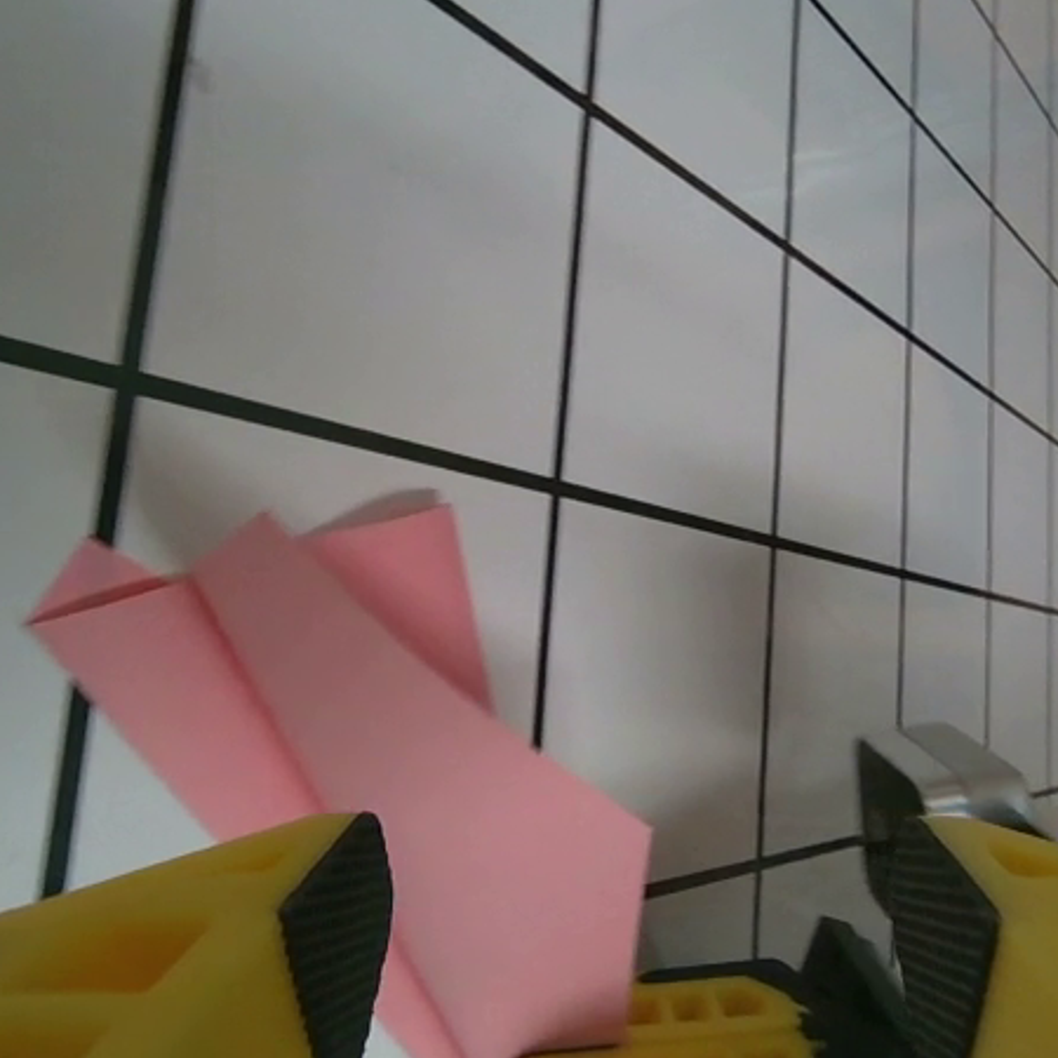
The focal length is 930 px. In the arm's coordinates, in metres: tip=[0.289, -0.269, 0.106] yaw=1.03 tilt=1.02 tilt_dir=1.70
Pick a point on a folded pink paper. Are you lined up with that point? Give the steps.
Folded pink paper: at (327, 725)
Where the gripper would land if it went straight down: (180, 756)
Offset right in the picture ≈ 0.026 m
Offset up in the picture ≈ 0.003 m
Picture right, in the arm's axes = (cos(yaw), sin(yaw)) = (cos(1.03), sin(1.03)) = (0.515, 0.857)
Picture up, in the arm's axes = (-sin(yaw), cos(yaw)) = (-0.857, 0.515)
Move = offset right · picture right + offset up · picture up = 0.026 · (0.515, 0.857) + 0.003 · (-0.857, 0.515) = (0.011, 0.024) m
Target = tip + move = (0.289, -0.269) + (0.011, 0.024) = (0.300, -0.245) m
Distance to move = √(0.011² + 0.024²) = 0.026 m
Lined up (within 0.02 m)? 0.026 ≥ 0.02, so no
